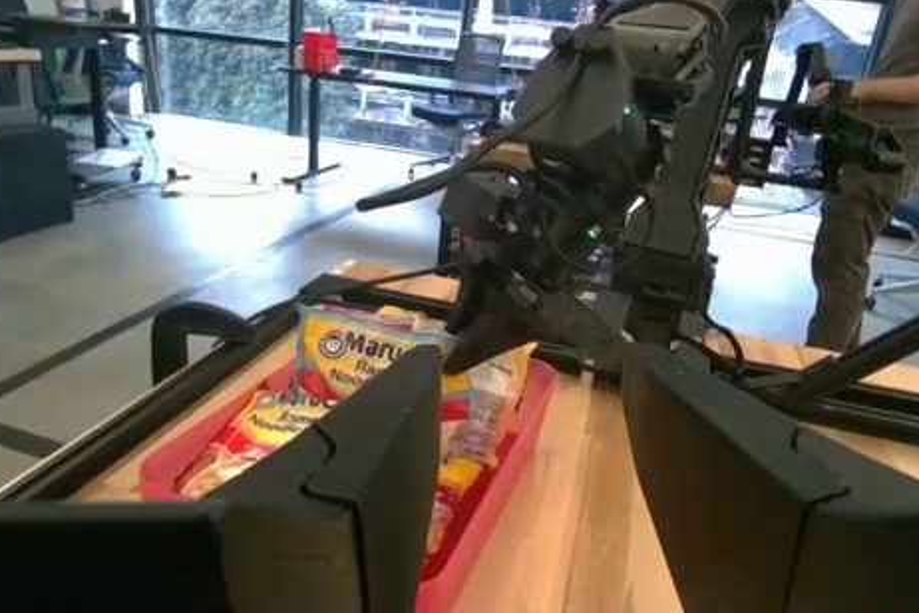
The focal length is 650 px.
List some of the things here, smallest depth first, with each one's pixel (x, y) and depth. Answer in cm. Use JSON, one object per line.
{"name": "red plastic tray", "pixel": [444, 576], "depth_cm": 31.8}
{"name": "red plastic tray", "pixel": [160, 472], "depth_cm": 36.2}
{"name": "red container", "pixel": [476, 518], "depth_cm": 36.6}
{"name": "ramen noodle packet", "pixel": [269, 420], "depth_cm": 39.1}
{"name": "ramen noodle packet", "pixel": [339, 351], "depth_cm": 42.1}
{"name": "black desk", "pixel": [30, 30], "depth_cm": 339.5}
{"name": "red container", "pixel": [321, 48], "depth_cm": 421.5}
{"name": "black desk", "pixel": [462, 88], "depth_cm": 427.1}
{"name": "black office chair", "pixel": [478, 58], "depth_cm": 453.1}
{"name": "black office chair", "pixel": [120, 74], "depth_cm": 460.2}

